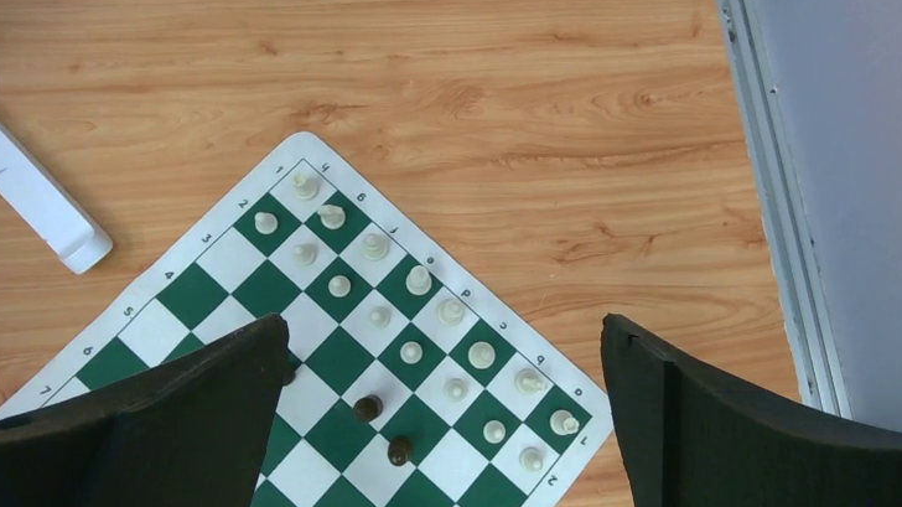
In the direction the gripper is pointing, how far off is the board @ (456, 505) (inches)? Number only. 1.1
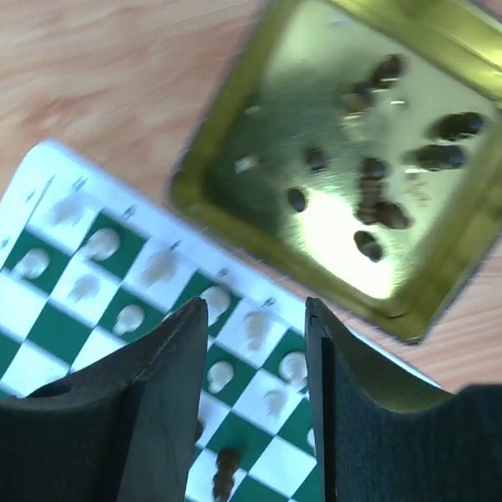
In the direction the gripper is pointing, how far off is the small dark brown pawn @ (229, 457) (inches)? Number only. 0.5
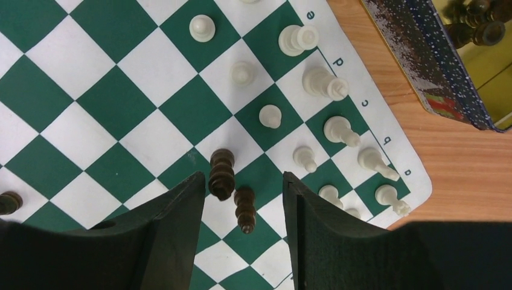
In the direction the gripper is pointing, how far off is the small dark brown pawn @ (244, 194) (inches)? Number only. 0.7
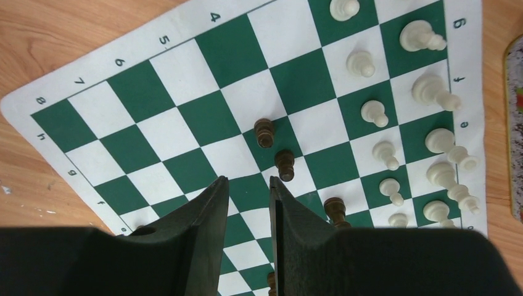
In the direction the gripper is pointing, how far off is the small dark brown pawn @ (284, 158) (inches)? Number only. 1.7
